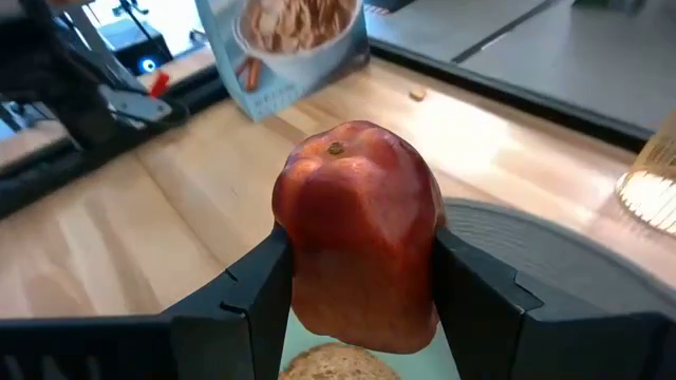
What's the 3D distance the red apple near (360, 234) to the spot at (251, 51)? approx. 35.1 cm
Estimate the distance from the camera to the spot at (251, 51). approx. 38.2 cm
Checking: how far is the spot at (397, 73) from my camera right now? approx. 47.8 cm
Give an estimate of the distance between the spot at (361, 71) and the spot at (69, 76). approx. 34.4 cm
